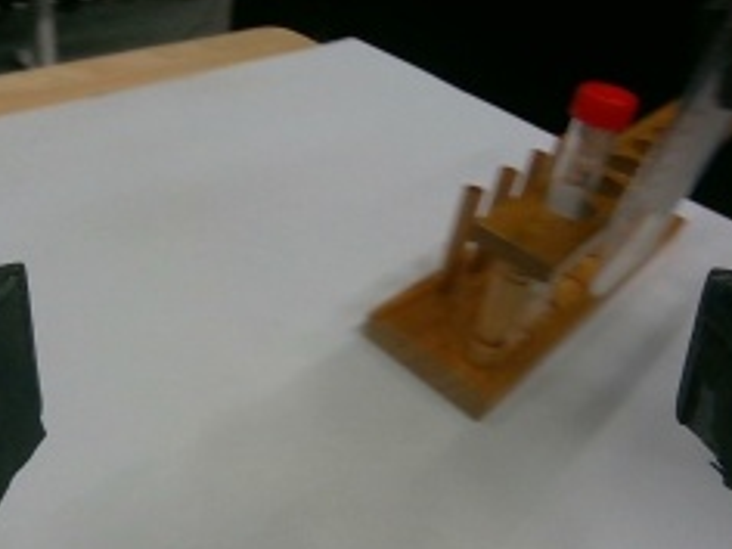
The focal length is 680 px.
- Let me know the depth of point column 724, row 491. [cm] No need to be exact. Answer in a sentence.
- Relative to the camera, point column 724, row 491 sits at a depth of 30 cm.
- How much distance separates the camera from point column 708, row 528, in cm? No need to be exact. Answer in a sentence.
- In camera coordinates, point column 708, row 528 has a depth of 28 cm.
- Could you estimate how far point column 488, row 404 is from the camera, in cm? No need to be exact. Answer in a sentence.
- The camera sees point column 488, row 404 at a depth of 29 cm.
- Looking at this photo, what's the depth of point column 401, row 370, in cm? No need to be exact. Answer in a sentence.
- Point column 401, row 370 lies at roughly 31 cm from the camera.
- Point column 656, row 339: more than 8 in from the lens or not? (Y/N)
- Y.
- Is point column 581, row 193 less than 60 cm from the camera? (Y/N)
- Y.
